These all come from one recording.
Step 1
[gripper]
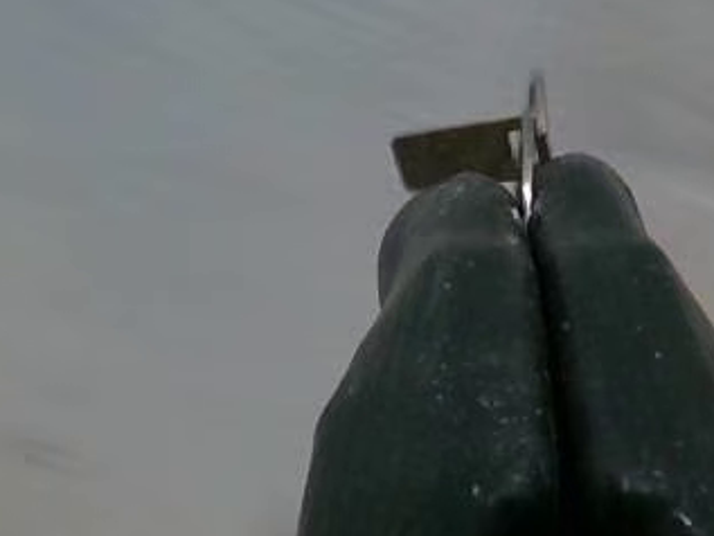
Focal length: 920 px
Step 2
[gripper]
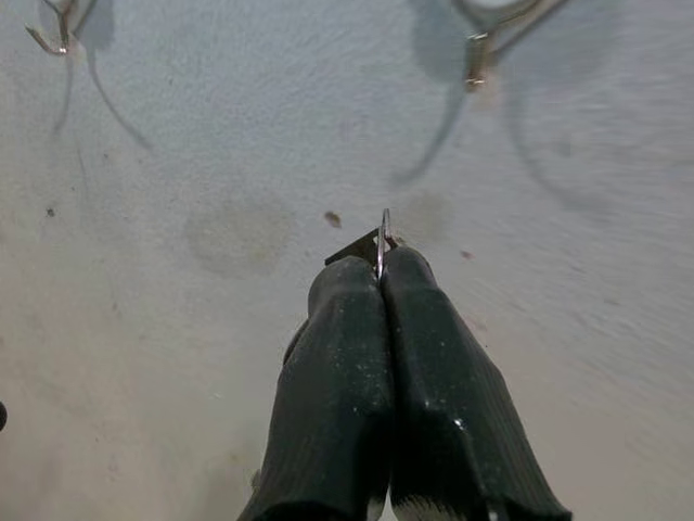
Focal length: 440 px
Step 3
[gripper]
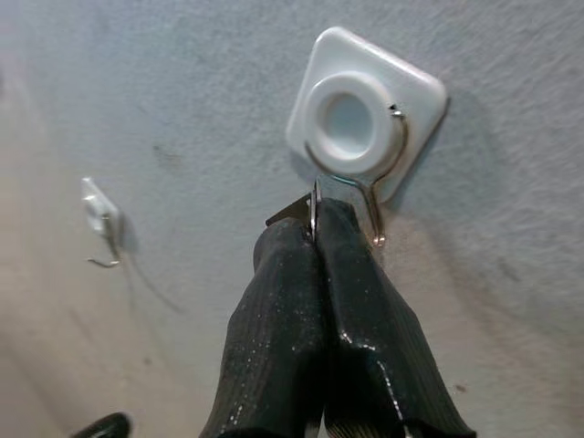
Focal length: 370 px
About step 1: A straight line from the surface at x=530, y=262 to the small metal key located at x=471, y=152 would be 0.092 meters long.
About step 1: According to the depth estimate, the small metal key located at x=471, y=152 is 0.165 meters from the camera.
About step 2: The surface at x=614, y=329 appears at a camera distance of 0.171 meters.
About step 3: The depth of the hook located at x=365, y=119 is 0.110 meters.
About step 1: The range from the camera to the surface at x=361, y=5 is 0.177 meters.
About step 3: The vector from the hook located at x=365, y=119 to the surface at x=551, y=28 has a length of 0.048 meters.
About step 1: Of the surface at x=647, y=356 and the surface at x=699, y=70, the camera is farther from the surface at x=699, y=70.
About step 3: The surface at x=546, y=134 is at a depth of 0.090 meters.
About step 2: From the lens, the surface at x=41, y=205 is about 0.314 meters away.
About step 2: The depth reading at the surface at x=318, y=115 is 0.192 meters.
